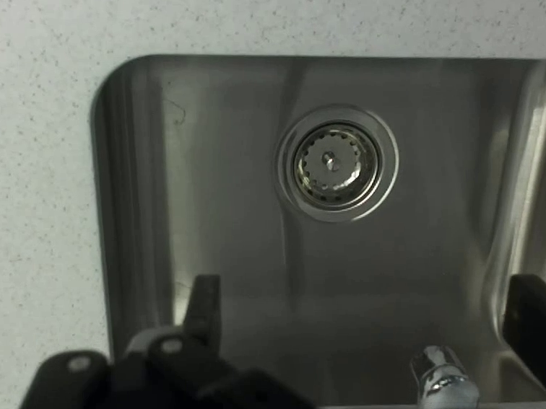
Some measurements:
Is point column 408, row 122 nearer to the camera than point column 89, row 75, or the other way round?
Closer: point column 89, row 75
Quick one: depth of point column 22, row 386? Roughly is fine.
About 38 cm from the camera.
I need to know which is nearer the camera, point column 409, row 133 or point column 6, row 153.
Should be point column 6, row 153.
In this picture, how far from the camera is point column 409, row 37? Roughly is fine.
It's roughly 33 cm from the lens.
